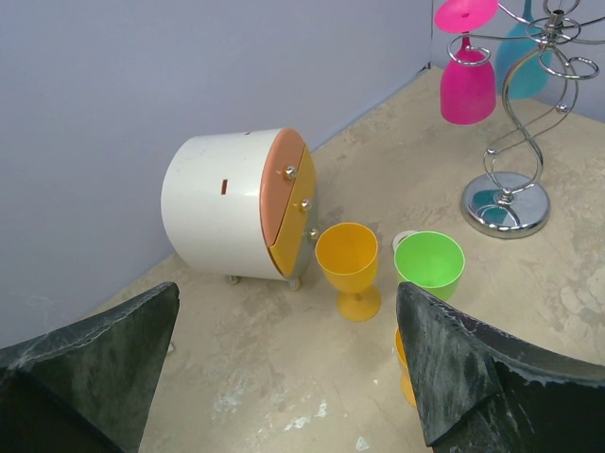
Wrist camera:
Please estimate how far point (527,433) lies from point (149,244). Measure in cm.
78.0cm
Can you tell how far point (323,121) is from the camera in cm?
88.2cm
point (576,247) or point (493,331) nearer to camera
Point (493,331)
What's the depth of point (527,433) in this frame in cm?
6.4cm
